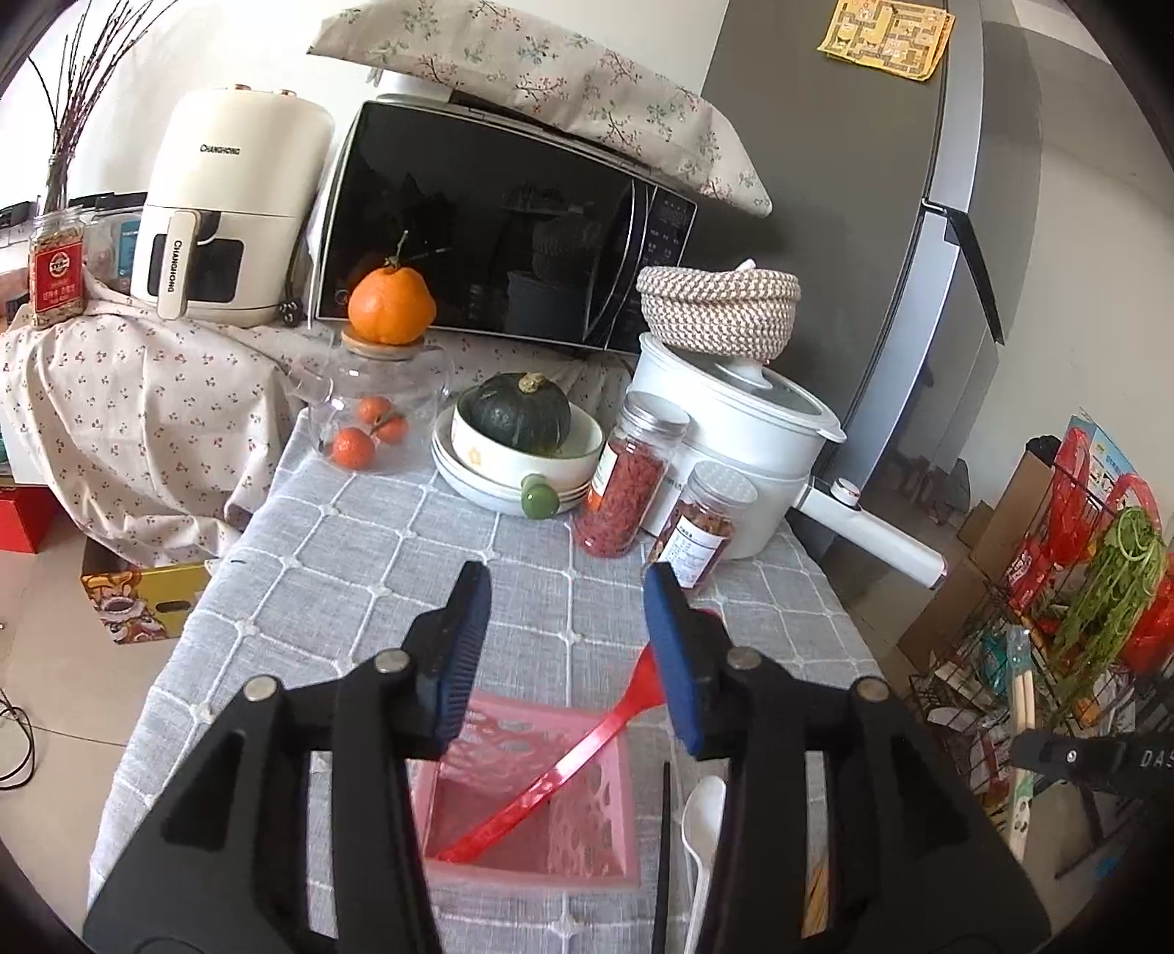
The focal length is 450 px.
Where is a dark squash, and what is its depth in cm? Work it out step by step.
Position in the image: (523, 412)
Edges: (478, 387), (568, 432)
Size in pixels = sqrt((568 - 478)^2 + (432 - 387)^2) = 101 px
Physical size: about 9.6 cm
Depth = focal length * physical size / size in pixels = 450 * 9.6 / 101 = 42.8 cm
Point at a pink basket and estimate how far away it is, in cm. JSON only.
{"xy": [577, 842], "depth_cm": 14.0}
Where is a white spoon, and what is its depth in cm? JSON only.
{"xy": [703, 809], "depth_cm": 20.0}
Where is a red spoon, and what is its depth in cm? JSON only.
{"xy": [642, 693], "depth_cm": 15.5}
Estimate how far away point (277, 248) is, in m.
0.41
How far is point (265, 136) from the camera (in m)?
0.31
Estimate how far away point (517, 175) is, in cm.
42.0
